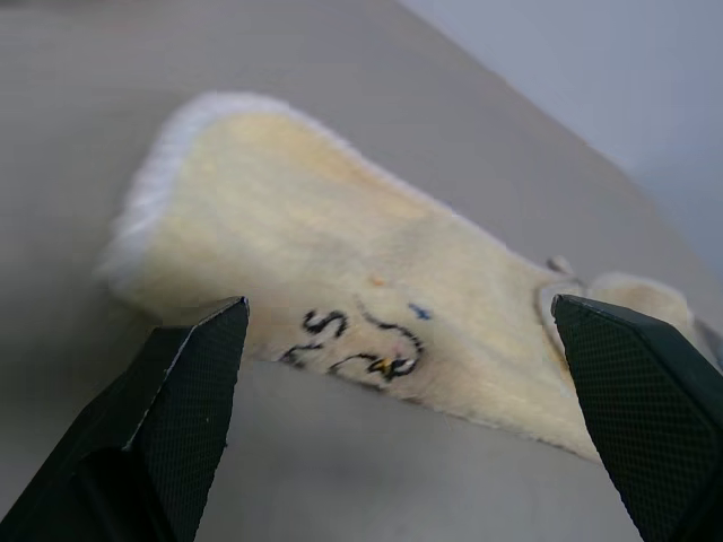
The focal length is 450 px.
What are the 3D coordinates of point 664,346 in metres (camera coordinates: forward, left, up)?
(0.071, -0.049, -0.012)

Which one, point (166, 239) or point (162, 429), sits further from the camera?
point (166, 239)

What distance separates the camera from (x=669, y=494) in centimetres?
6.5

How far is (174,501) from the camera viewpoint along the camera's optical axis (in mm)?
66

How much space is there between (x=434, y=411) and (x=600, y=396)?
7.9 cm

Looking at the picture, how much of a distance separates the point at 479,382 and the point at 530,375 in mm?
36

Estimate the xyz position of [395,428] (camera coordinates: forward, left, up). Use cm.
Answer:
(14.1, -1.1, -5.0)

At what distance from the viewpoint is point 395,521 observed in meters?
0.12

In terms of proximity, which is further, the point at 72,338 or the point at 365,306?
the point at 365,306

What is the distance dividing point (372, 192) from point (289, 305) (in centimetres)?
9.3

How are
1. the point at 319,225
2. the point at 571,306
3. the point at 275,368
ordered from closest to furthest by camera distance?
the point at 571,306
the point at 275,368
the point at 319,225

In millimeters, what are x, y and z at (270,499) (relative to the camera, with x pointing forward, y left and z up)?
(97, 20, -50)

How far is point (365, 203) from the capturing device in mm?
196

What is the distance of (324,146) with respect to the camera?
19.2 cm

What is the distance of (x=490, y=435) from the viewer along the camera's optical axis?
166 mm

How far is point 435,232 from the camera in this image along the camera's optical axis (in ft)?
0.72

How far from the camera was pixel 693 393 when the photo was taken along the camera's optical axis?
0.203 ft

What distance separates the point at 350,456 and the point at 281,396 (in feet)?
0.09

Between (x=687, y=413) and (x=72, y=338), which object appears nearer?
(x=687, y=413)

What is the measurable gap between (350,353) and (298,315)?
2.2cm

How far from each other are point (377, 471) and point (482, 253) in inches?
5.51

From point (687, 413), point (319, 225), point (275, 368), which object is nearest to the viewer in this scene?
point (687, 413)

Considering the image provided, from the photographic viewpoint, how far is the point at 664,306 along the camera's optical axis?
0.28 meters
